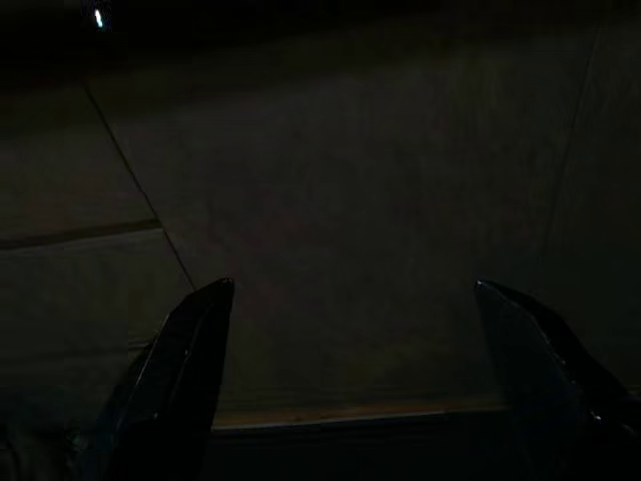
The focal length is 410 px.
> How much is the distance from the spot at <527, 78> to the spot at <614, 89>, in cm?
Around 9.4 cm.
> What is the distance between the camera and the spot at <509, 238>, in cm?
Around 53.4 cm.
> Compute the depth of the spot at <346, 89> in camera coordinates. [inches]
Around 16.4 in.
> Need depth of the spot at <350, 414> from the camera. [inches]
Around 32.5 in.
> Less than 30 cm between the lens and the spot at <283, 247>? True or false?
False.
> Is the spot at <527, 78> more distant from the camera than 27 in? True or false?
False.
